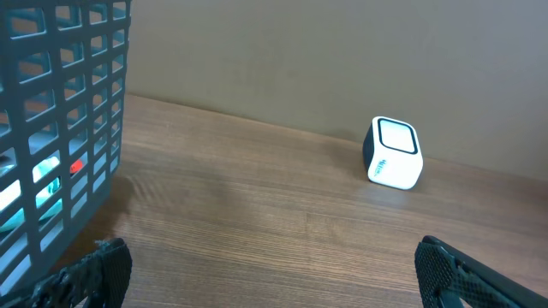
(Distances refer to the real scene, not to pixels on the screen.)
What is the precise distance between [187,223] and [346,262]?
0.194 meters

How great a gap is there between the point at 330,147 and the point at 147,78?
416 millimetres

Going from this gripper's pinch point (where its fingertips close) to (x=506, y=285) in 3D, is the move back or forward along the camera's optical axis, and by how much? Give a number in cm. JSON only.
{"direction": "back", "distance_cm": 3.0}

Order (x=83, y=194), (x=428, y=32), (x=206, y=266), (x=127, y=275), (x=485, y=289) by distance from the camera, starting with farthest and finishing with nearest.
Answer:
(x=428, y=32) → (x=206, y=266) → (x=83, y=194) → (x=127, y=275) → (x=485, y=289)

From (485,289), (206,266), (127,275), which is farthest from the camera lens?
(206,266)

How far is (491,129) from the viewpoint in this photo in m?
0.626

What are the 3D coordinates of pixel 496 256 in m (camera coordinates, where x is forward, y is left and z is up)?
(0.397, -0.320, -0.147)

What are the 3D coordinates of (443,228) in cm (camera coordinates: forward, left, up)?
(43.0, -26.2, -11.5)

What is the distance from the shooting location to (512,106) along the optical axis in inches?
23.55

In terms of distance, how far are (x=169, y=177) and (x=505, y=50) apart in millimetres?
665

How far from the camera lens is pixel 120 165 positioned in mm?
392

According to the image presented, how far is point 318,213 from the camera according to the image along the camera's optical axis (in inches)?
15.60

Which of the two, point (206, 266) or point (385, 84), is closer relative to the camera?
point (206, 266)

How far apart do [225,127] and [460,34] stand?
49.0 centimetres

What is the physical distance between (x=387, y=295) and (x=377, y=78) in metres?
0.427

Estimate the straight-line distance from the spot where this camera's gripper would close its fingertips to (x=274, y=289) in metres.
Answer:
0.211

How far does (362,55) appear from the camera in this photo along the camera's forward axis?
1.818 feet

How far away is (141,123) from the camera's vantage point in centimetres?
50.7

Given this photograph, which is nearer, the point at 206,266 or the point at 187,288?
the point at 187,288

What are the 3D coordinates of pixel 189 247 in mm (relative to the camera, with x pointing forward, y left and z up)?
(300, 92, -101)

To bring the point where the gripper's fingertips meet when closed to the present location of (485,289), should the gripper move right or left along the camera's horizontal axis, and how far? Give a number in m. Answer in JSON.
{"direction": "right", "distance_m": 0.051}

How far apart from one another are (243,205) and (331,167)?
0.211 m

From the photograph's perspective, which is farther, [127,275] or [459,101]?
[459,101]

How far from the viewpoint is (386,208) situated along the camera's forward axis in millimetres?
442

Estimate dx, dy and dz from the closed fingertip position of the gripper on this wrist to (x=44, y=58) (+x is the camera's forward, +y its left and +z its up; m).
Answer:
(0.067, 0.135, 0.090)

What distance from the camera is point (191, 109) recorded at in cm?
59.9

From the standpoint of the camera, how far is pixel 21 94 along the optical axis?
0.484 feet
